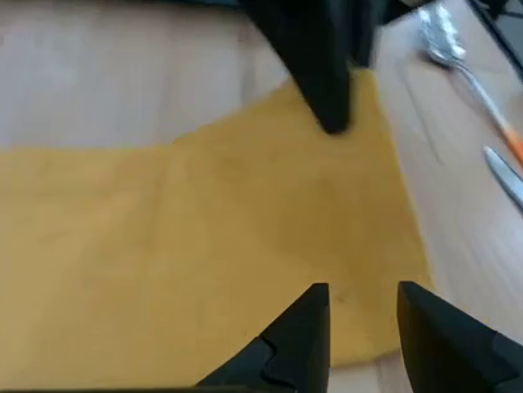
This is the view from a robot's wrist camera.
how far is the cloth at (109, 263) in front of gripper along the direction its pointing
Roughly is fine.
Approximately 2 inches
quick check: the cloth left or right of the tool tip
Left
